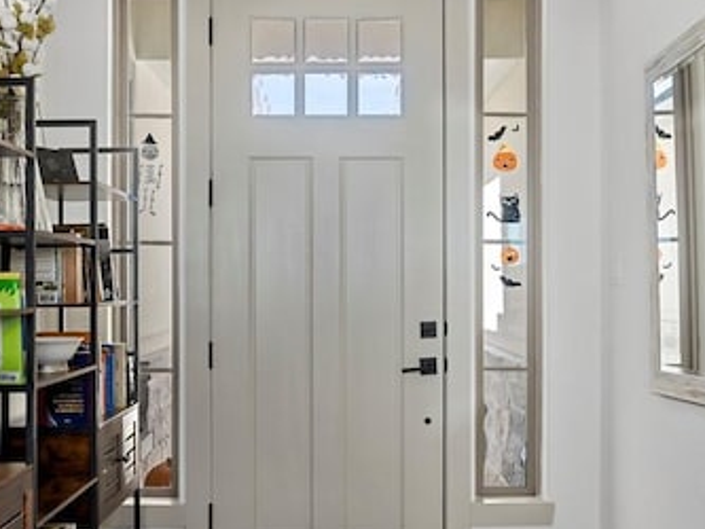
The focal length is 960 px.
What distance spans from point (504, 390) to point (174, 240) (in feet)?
4.90

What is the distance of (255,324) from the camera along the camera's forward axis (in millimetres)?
3878

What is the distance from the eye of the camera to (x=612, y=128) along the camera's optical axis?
12.3ft

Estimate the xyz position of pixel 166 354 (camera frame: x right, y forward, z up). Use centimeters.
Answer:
(-76, 392, -37)

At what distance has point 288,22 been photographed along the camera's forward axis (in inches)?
156

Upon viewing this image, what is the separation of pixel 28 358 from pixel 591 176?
2414 millimetres

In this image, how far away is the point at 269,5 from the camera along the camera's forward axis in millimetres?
3944

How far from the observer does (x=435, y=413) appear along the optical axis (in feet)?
12.7

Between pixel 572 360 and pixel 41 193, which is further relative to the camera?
pixel 572 360

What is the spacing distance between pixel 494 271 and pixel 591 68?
2.96ft

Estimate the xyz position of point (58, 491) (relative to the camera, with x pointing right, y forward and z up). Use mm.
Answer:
(-893, 2873, -690)

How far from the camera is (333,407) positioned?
3.86 metres

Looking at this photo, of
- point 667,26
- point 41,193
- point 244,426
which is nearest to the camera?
point 41,193

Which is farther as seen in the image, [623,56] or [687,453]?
[623,56]

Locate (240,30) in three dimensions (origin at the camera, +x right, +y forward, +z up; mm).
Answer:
(-455, 3933, 944)

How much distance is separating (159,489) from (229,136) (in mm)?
1468

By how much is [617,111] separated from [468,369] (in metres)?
1.15

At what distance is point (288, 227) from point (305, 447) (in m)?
0.89

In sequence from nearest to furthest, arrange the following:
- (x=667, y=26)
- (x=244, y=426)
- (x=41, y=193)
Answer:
(x=41, y=193), (x=667, y=26), (x=244, y=426)

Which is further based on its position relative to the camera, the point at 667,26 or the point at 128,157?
the point at 128,157

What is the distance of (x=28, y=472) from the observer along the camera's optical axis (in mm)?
2407

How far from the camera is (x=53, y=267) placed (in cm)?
291

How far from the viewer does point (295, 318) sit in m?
3.88
